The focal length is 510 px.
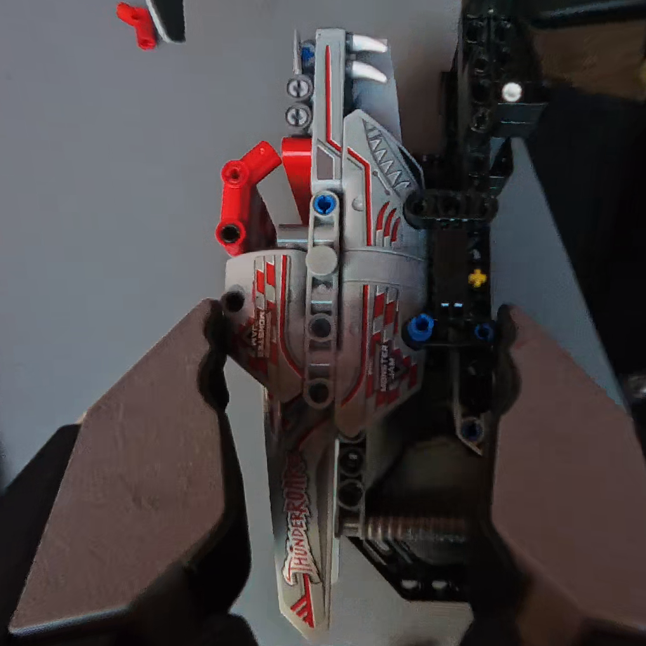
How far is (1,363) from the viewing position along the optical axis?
0.693 feet

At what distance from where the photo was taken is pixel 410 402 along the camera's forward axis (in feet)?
0.440

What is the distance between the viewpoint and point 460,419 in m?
0.130

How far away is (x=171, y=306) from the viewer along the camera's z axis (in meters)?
0.207

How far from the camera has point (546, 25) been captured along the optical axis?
0.277 meters

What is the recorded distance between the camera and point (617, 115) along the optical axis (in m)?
0.300

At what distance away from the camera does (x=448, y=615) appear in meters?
0.160
